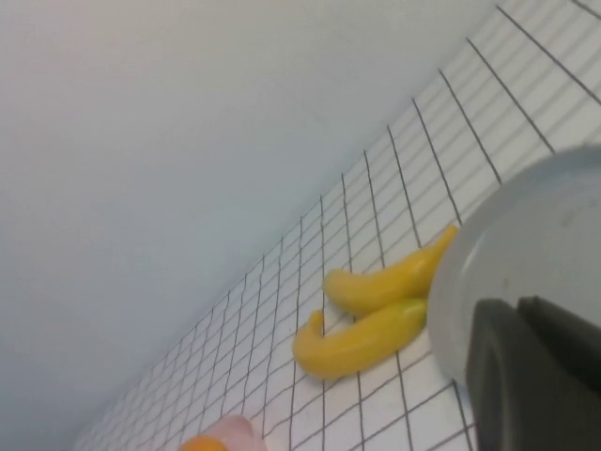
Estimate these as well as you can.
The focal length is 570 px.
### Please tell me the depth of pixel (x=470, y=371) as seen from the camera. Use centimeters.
12.1 centimeters

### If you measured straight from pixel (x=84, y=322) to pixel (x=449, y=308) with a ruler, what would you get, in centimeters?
68.4 centimeters

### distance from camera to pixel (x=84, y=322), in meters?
0.944 meters

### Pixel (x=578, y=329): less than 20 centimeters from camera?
Yes

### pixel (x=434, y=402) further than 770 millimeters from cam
No

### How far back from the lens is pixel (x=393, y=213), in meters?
0.637 meters

